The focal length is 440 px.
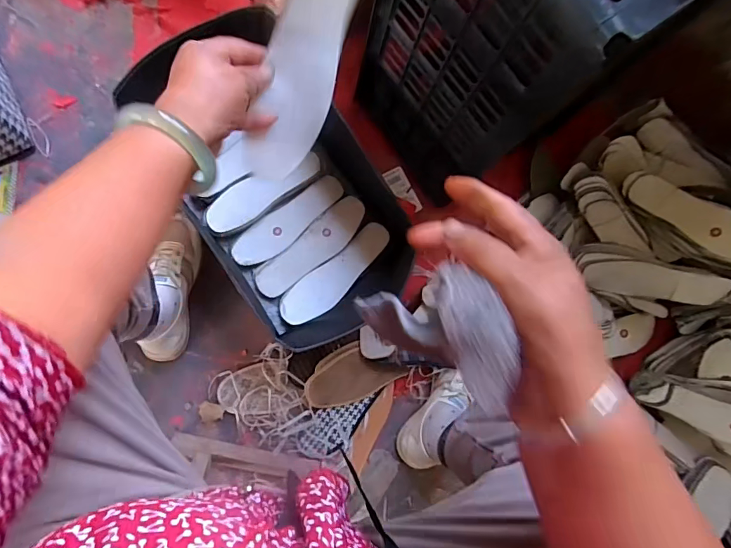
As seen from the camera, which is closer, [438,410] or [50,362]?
[50,362]

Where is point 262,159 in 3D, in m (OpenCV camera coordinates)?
(-0.099, -0.109, 0.410)

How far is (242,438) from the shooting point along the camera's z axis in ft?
2.346

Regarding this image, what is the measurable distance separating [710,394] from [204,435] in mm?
866

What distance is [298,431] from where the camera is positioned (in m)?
0.716

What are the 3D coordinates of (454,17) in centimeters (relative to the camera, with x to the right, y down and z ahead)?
(10.2, -29.9, 51.5)

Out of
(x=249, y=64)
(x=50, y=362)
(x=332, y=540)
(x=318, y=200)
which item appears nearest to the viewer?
(x=50, y=362)

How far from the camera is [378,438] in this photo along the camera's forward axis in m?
0.757

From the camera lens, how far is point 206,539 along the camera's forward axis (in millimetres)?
208

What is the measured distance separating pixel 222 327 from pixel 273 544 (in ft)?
1.801

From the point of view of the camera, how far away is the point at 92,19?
798 millimetres

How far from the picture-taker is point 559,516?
0.264 m

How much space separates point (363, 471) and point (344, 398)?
125 mm

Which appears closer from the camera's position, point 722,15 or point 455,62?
point 455,62

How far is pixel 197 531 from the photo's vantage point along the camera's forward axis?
212mm

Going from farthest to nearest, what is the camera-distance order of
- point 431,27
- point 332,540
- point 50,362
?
point 431,27, point 332,540, point 50,362

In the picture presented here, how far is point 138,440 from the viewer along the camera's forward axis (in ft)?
1.207

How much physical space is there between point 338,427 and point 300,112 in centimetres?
52.8

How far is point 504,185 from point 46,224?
0.766 m

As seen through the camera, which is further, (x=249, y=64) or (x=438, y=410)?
(x=438, y=410)

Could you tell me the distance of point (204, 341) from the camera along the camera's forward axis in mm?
739

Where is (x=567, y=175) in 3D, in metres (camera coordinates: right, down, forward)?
(0.363, -0.178, 0.817)

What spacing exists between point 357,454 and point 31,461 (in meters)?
0.579
